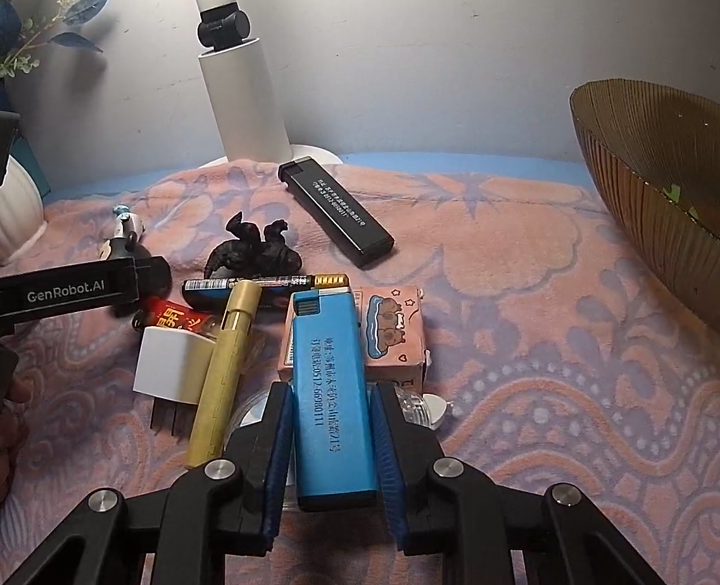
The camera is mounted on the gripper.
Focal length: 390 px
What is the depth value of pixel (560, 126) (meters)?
0.272 m.
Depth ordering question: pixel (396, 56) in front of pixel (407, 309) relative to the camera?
No.
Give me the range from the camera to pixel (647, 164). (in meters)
0.229 m.
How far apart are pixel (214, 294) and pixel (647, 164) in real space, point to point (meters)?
0.313 m.
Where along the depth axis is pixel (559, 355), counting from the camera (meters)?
0.151 m.
